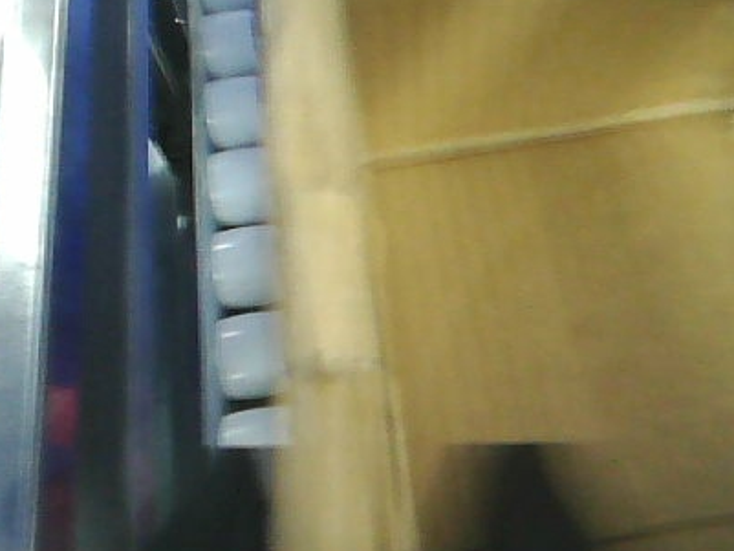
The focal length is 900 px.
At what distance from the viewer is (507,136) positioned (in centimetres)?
32.9

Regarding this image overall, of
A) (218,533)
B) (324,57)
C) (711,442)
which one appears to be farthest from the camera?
(711,442)

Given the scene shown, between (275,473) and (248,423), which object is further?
(248,423)

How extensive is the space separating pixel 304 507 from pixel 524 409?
0.682 feet

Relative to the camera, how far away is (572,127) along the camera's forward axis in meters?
0.33

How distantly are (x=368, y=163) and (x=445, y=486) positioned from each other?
12.1cm

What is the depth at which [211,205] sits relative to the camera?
334 millimetres

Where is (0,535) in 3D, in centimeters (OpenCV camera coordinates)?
(-10.7, 7.6, 27.1)

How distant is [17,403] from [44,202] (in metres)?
0.08

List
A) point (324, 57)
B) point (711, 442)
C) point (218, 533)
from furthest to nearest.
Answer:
1. point (711, 442)
2. point (324, 57)
3. point (218, 533)

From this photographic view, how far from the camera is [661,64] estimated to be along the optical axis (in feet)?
1.00

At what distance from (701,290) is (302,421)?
0.802 feet

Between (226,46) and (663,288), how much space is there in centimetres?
20.1

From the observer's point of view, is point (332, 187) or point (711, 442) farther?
point (711, 442)

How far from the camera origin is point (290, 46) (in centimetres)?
12.0

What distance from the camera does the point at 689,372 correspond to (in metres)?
0.29

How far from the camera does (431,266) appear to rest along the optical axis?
310mm

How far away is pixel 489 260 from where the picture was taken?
31.1 cm

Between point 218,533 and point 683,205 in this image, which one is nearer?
point 218,533

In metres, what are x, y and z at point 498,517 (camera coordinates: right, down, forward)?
(0.014, 0.026, 0.097)

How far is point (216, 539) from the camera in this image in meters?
0.09

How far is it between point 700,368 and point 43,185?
23.6 centimetres

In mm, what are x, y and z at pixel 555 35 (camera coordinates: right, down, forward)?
(58, -75, 281)
